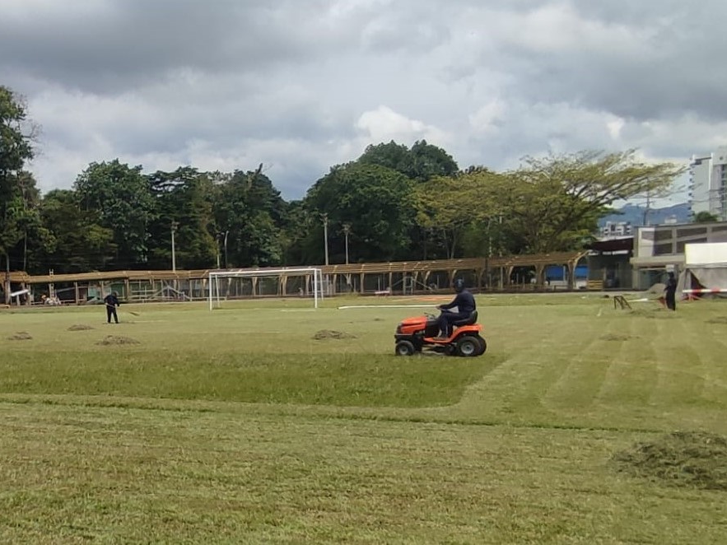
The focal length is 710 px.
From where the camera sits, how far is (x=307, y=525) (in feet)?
16.1

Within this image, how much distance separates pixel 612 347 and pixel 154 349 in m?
10.4

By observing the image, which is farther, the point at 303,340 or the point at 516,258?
the point at 516,258

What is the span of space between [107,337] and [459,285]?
10.8m

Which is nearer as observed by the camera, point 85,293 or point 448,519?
point 448,519

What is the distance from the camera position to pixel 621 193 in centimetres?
6401

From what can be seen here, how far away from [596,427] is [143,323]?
24918 millimetres

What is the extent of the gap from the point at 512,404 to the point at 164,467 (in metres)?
5.03

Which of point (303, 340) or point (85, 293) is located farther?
point (85, 293)

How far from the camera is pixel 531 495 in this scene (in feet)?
18.2

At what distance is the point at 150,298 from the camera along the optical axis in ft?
252

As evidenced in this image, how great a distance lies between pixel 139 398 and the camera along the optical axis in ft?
35.3

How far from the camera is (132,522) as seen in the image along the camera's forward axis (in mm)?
5012

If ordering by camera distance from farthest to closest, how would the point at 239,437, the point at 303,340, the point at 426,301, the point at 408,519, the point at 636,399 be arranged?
the point at 426,301 > the point at 303,340 > the point at 636,399 > the point at 239,437 > the point at 408,519

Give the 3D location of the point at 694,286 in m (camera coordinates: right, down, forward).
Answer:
(19.39, 0.80, 42.04)

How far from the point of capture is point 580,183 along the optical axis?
64.0 m

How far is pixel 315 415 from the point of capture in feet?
29.9

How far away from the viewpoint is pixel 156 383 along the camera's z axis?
38.8 ft

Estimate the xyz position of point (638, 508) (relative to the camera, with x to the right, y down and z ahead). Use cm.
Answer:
(202, 173, 526)

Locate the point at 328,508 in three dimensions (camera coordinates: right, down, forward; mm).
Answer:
(-261, 1742, 5271)

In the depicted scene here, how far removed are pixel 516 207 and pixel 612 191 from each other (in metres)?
8.51

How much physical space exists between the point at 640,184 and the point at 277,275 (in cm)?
3569

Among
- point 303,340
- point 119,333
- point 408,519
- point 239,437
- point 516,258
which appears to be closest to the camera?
point 408,519
